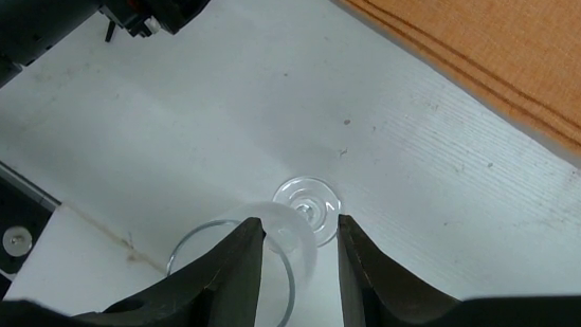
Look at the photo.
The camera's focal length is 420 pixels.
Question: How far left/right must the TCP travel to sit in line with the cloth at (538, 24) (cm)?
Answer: Right: 19.4 cm

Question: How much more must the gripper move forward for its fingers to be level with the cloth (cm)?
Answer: Around 23.1 cm

